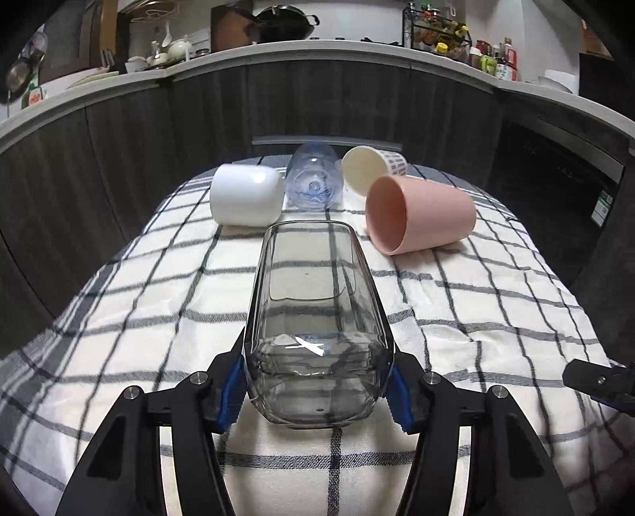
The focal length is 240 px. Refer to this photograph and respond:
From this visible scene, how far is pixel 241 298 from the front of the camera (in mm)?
181

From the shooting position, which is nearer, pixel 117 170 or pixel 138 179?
pixel 117 170

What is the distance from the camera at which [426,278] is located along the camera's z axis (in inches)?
7.91

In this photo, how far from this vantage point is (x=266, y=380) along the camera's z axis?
81mm

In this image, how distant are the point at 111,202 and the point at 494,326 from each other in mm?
959

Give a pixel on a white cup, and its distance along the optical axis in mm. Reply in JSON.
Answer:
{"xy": [246, 195], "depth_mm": 216}

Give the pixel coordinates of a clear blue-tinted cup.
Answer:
(314,183)

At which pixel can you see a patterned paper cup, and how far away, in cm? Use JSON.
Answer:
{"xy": [371, 169], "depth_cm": 27.9}

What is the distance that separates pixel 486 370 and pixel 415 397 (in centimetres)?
11.0

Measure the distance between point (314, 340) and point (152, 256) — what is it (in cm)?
22.4

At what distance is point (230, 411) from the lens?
6.9 centimetres

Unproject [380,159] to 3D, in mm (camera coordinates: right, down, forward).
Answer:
(78, -132, 264)

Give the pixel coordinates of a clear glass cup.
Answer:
[316, 318]

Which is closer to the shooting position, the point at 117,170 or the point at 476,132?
the point at 117,170

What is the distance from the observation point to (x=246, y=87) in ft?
2.262

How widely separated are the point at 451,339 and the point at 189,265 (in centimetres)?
23.0

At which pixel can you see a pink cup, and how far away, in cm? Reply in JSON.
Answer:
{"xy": [417, 214], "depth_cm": 18.0}

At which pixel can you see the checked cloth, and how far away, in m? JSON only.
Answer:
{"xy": [139, 318], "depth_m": 0.159}

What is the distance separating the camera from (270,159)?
0.445 meters

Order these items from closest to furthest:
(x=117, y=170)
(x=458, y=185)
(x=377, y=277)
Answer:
(x=377, y=277)
(x=458, y=185)
(x=117, y=170)

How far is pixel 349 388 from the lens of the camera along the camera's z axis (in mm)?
82

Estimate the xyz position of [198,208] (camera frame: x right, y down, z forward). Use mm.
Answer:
(-155, -82, 292)

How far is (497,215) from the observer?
0.303m
